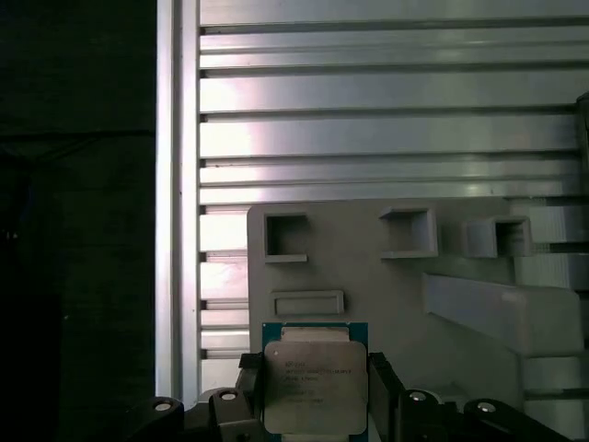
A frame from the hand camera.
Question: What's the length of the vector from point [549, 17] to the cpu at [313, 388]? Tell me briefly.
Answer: About 0.374 m.

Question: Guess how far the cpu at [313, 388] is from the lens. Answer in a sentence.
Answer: I'd estimate 0.149 m.

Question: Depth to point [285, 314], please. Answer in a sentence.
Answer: Its depth is about 0.289 m.

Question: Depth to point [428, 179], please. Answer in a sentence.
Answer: That's 0.310 m.

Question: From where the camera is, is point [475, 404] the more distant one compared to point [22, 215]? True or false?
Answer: false

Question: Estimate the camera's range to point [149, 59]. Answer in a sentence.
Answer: That's 1.187 m.

